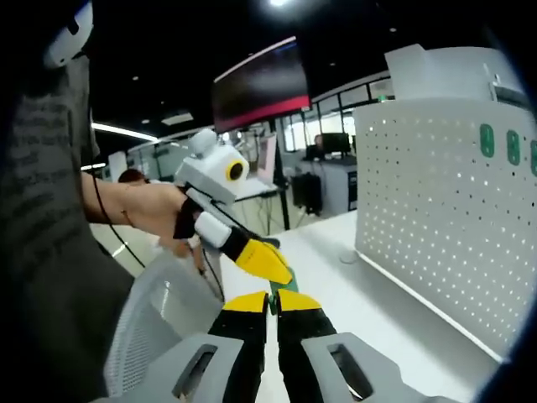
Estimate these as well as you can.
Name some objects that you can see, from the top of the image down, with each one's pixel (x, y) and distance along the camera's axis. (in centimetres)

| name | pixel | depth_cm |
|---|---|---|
| large television screen | [272, 81] | 59.7 |
| black computer monitor | [331, 142] | 276.4 |

